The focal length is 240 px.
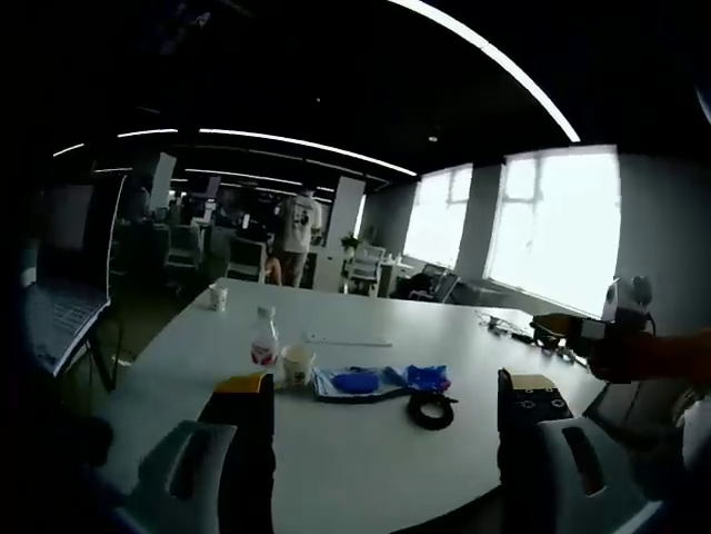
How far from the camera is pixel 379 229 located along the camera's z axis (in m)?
5.92

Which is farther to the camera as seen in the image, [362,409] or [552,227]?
[552,227]

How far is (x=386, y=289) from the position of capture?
367.5cm

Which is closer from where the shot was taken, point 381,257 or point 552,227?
point 552,227

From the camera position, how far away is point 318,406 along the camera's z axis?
0.40 m

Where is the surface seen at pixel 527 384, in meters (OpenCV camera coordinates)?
(0.069, 0.051, 0.085)

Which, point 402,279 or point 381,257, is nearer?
point 402,279

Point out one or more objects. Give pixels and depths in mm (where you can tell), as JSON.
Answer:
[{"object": "coiled black cable", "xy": [430, 409]}, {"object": "white strip", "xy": [348, 340], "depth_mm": 742}, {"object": "blue packet", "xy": [427, 376], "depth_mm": 566}, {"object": "large white table", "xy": [367, 445], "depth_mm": 327}, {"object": "paper cup", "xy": [297, 364], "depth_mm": 415}, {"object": "water bottle", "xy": [263, 337]}]

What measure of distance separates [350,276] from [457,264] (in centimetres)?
160.5

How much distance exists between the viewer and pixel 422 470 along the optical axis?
28.1cm

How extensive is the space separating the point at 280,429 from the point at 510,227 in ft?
9.92

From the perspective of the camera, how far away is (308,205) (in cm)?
264.2

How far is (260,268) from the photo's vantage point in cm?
217.8

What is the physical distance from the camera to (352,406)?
1.403 feet

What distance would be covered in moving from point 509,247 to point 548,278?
691 millimetres

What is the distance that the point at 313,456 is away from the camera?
0.906 ft

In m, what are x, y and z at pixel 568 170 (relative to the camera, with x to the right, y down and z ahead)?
(2.119, -1.152, 1.785)

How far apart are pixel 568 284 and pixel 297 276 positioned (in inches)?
123.00
